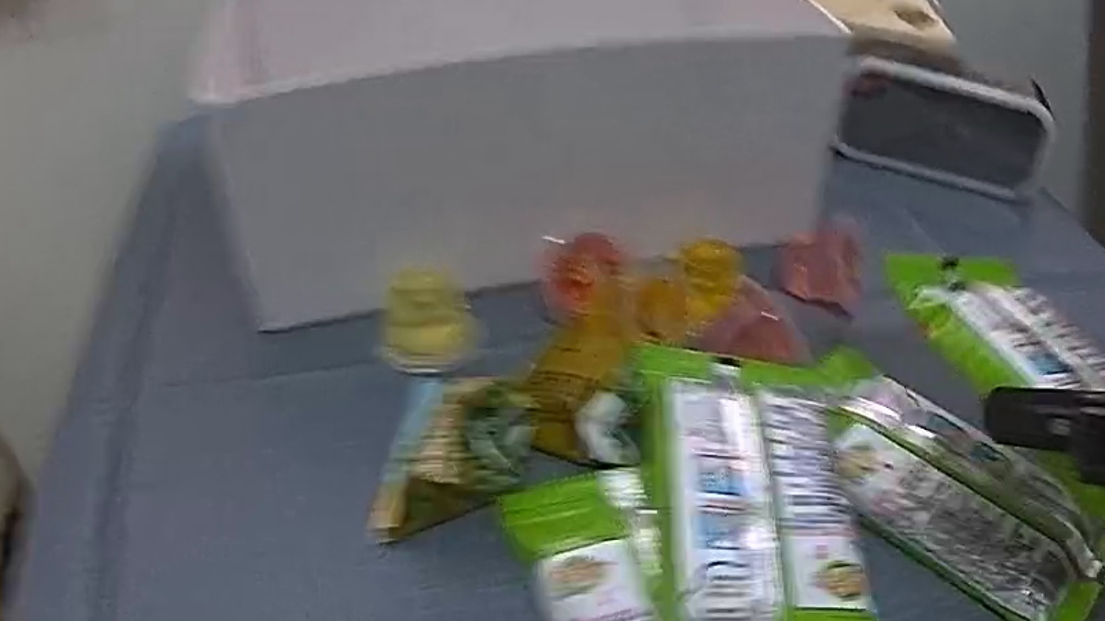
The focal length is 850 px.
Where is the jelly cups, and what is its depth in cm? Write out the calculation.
Position in the image: (436, 320)
Endpoints: (382, 319), (476, 325)
Apparent size = √((476 - 382)² + (325 - 319)²) = 94 px
Actual size ≈ 4.2 cm
Distance from the camera = focal length · actual size / apparent size = 850 · 4.2 / 94 = 38.0 cm
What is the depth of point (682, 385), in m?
0.32
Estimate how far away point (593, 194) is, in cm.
37.6
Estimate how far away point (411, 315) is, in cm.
35.0
